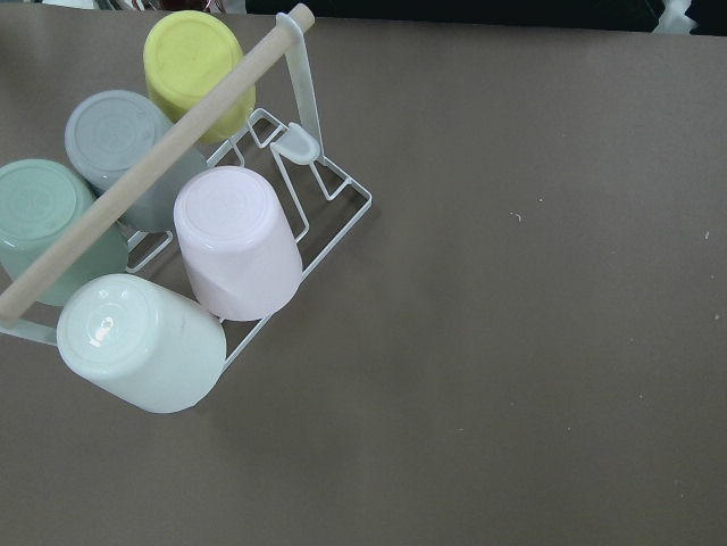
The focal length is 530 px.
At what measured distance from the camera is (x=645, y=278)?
0.448m

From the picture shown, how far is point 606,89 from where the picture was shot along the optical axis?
0.489 meters

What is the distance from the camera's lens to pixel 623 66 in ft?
1.626

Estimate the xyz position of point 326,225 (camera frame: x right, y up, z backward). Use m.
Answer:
(-0.032, 0.043, -0.452)

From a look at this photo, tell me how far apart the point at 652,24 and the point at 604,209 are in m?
0.198

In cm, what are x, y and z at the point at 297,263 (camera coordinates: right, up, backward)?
(-4.4, 0.8, -34.7)

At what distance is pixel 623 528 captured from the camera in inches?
15.82

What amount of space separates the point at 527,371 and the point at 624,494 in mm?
116

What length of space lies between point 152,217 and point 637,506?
41.3 cm

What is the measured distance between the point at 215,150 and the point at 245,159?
0.029m

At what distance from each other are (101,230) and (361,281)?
0.217 metres

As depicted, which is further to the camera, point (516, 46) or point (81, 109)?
point (516, 46)

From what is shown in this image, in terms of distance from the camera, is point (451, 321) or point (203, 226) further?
point (451, 321)

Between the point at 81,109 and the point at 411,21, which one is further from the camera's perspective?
the point at 411,21

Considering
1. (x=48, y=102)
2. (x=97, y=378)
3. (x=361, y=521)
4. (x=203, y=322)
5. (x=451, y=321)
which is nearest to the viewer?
(x=97, y=378)

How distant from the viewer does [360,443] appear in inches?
16.24

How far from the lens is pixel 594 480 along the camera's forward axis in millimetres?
410

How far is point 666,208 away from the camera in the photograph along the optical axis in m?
0.463

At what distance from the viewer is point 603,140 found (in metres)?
0.477

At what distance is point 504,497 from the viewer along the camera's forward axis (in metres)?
0.406

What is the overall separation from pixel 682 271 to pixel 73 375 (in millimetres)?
510

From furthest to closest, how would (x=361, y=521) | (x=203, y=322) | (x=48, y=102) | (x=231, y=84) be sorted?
(x=48, y=102) → (x=361, y=521) → (x=203, y=322) → (x=231, y=84)

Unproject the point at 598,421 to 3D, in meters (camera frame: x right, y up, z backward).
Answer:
(0.186, -0.116, -0.420)
